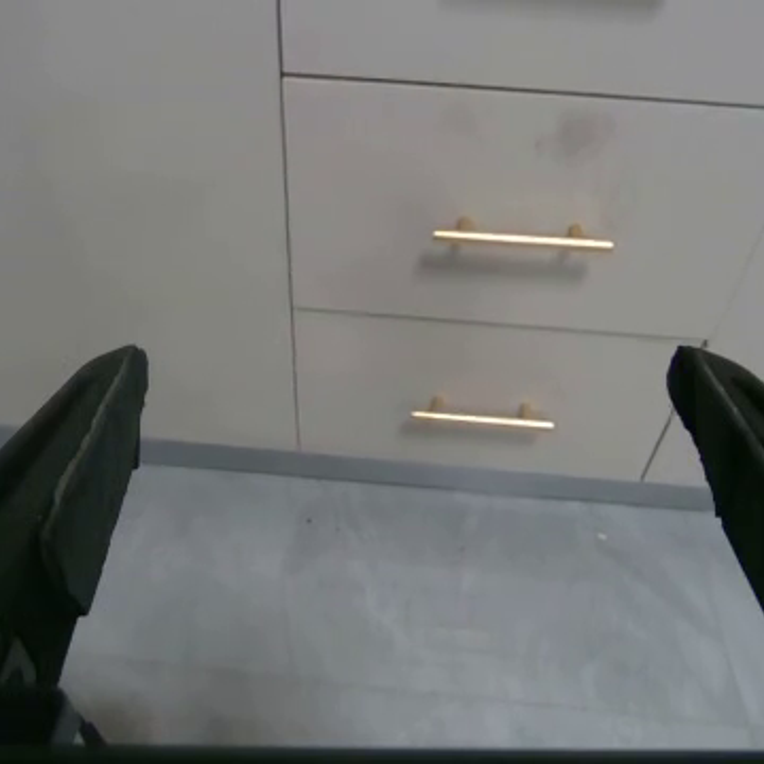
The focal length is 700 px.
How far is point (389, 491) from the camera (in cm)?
87.3
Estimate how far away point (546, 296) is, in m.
0.667
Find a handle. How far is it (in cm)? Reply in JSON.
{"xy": [518, 423], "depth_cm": 78.3}
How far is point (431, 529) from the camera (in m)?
0.834
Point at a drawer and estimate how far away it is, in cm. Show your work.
Location: (414, 158)
Endpoints: (290, 192), (760, 226)
Apparent size = √((760 - 290)² + (226 - 192)²) = 471 px
Real size ≈ 41.0 cm
Depth = focal length · real size / apparent size = 700 · 41.0 / 471 = 60.9 cm
